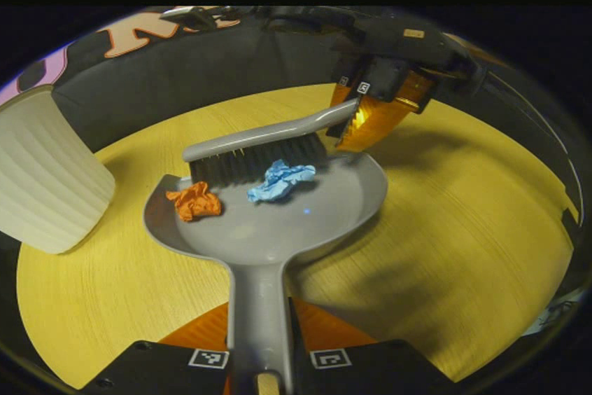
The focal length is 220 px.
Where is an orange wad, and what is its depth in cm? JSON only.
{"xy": [194, 201], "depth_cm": 21.5}
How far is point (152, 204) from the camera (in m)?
0.198
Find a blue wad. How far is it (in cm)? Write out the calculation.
Location: (280, 181)
Edges: (247, 199), (304, 165)
Span in pixels = sqrt((304 - 247)**2 + (199 - 165)**2) = 66 px
Actual span ~ 6.6 cm
Distance from the camera = focal length * actual span / span in pixels = 220 * 6.6 / 66 = 22.0 cm
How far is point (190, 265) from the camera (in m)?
0.196
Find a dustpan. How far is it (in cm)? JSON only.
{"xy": [269, 213], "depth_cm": 21.2}
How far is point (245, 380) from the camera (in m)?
0.078
